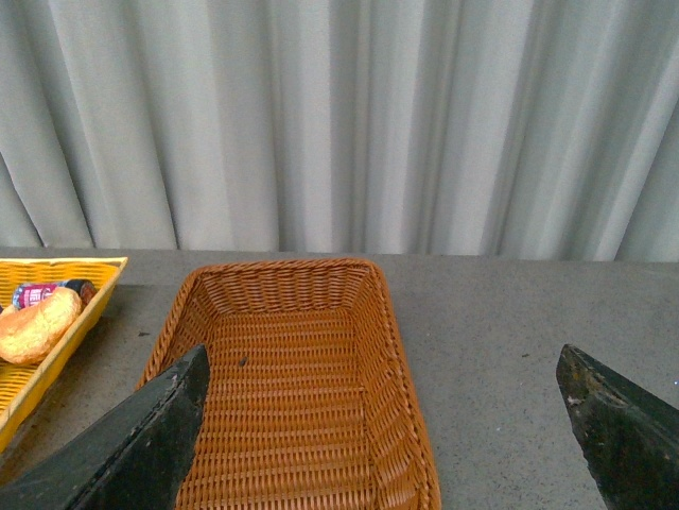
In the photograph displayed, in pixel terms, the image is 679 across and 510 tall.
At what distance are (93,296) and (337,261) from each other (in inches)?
12.42

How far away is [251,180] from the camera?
0.645 m

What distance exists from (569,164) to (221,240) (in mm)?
553

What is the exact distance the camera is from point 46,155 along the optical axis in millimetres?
619

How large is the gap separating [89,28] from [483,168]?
561 millimetres

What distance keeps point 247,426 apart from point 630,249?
0.667 m

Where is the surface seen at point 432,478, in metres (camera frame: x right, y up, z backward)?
(0.065, -0.153, -0.295)

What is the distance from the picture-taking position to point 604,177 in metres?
0.646

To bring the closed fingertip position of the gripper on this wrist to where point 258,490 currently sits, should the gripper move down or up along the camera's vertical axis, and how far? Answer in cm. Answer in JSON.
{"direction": "down", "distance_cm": 16.4}

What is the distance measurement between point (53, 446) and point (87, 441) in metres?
0.421

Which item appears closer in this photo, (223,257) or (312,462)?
(312,462)

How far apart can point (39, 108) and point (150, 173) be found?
166 mm

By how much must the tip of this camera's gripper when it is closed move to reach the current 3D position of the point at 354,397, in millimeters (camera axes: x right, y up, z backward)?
(7, -115, -324)

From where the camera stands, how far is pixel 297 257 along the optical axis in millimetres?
706

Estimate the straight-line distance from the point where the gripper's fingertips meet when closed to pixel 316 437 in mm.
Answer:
318

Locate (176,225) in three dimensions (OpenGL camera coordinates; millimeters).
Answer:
(-273, 58, -705)

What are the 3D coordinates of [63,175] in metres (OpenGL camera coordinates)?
(-0.429, 0.131, -0.648)

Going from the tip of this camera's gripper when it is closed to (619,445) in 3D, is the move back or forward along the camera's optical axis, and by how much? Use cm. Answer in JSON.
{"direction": "back", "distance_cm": 2.1}

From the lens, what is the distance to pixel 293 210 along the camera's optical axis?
69.8cm

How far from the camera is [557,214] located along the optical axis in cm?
66.0

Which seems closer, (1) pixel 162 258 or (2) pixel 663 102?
(2) pixel 663 102

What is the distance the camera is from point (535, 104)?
612mm

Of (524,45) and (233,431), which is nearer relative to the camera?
(233,431)

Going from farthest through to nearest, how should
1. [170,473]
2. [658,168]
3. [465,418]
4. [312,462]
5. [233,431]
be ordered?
[658,168] > [465,418] > [233,431] > [312,462] > [170,473]

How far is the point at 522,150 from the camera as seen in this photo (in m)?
0.650

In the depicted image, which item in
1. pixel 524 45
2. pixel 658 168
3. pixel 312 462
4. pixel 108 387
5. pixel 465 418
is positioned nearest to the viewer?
pixel 312 462

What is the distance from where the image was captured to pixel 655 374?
47.2 centimetres
